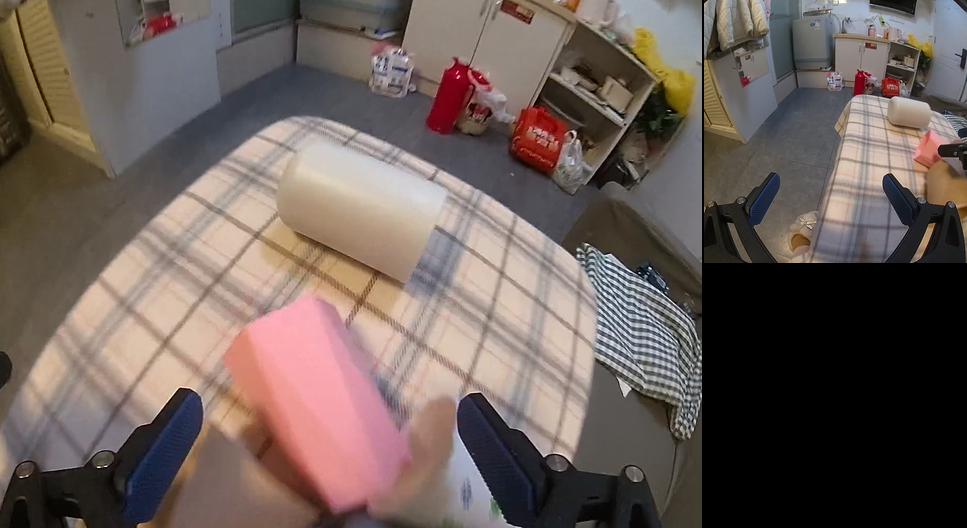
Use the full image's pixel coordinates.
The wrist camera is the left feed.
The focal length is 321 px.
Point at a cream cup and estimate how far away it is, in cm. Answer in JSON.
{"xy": [362, 217], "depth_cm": 18.5}
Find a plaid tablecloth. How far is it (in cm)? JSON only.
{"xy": [164, 284], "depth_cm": 21.1}
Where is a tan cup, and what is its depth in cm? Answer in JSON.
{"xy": [227, 504], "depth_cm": 9.6}
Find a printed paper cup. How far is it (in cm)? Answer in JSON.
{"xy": [456, 494], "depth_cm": 11.3}
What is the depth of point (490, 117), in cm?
113.4
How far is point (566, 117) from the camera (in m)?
1.045
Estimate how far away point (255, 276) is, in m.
0.223
